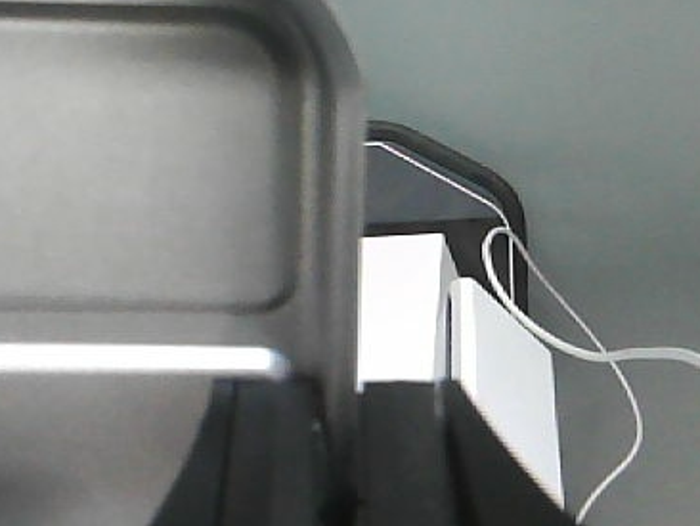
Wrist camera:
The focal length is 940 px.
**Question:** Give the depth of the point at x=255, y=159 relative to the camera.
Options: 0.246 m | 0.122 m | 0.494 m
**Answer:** 0.122 m

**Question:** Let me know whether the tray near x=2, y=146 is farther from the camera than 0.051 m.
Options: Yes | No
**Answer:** Yes

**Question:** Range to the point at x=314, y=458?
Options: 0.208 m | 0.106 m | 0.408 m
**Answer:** 0.106 m

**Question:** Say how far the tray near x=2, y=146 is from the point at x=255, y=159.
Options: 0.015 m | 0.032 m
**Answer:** 0.032 m

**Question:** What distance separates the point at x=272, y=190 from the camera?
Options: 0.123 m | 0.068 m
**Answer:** 0.123 m

